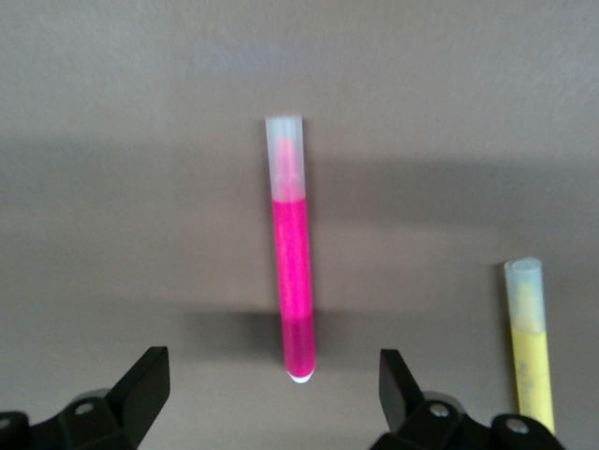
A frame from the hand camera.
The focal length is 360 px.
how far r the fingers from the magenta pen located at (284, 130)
10.1 centimeters
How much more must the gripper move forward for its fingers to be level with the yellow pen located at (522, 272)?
0.9 centimeters
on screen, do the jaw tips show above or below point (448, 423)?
above
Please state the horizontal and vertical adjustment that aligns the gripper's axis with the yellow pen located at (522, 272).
right: 11.5 centimeters and up: 3.7 centimeters
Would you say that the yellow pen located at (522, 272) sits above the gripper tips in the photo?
yes
